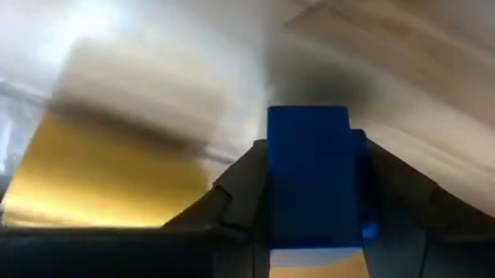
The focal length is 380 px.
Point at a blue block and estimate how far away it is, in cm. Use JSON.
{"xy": [310, 173], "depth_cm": 8.0}
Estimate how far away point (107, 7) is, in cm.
7.0
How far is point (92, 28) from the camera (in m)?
0.076
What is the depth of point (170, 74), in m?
0.091
